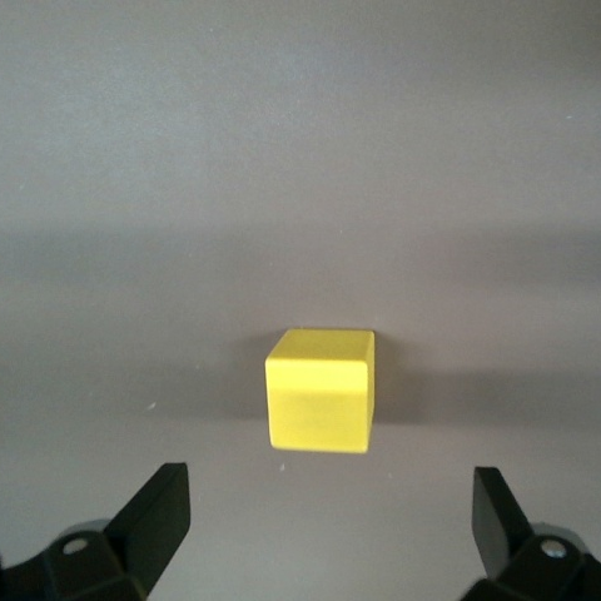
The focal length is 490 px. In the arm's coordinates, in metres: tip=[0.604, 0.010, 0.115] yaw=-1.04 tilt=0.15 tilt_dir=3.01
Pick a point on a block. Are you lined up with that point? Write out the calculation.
Block: pixel (321, 369)
Going straight down, the gripper lands at: (357, 391)
Offset right in the image ≈ -0.018 m
Offset up in the image ≈ 0.011 m
Image right, in the arm's axes = (cos(yaw), sin(yaw)) = (cos(-1.04), sin(-1.04)) = (0.506, -0.862)
Image up, in the arm's axes = (-sin(yaw), cos(yaw)) = (0.862, 0.506)
Move = offset right × image right + offset up × image up = -0.018 × (0.506, -0.862) + 0.011 × (0.862, 0.506) = (0.000, 0.021) m
Goal = tip + move = (0.604, 0.010) + (0.000, 0.021) = (0.604, 0.031) m
Length of the move = √(0.000² + 0.021²) = 0.021 m
Lined up (within 0.02 m)? 0.021 ≥ 0.02, so no
